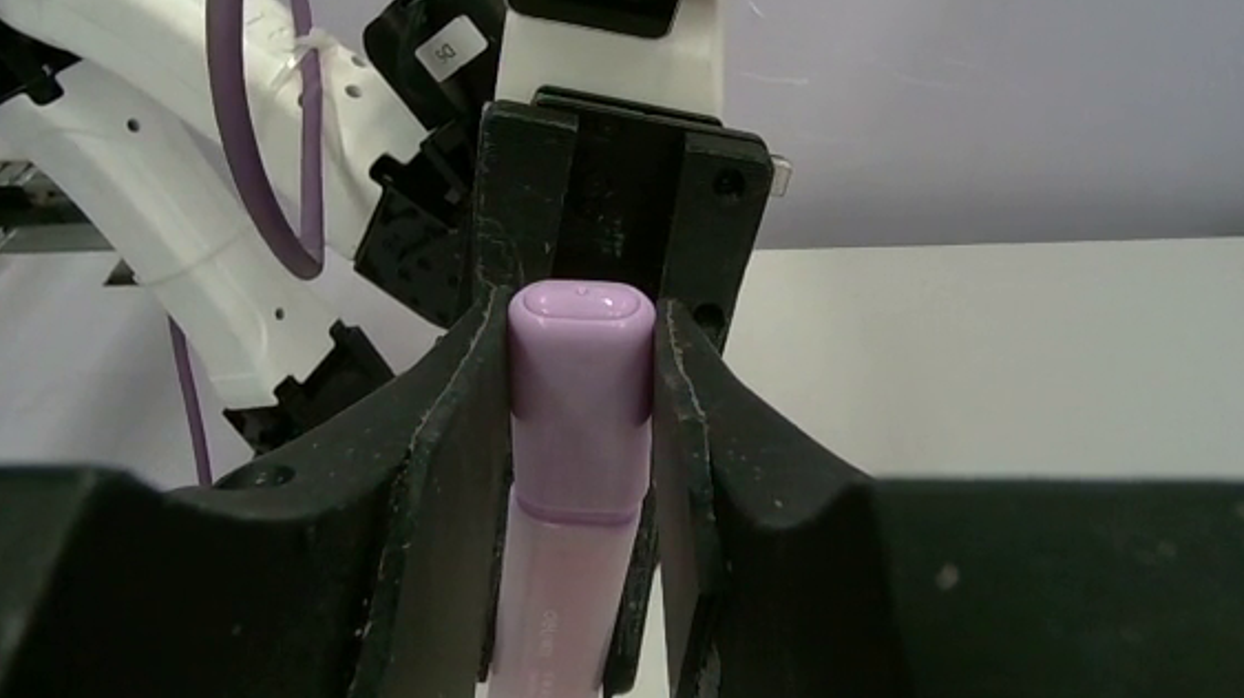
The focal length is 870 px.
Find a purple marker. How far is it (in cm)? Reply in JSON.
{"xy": [580, 334], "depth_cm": 12.7}
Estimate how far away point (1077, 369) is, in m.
0.619
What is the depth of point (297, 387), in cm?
46.5
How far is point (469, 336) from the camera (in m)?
0.123
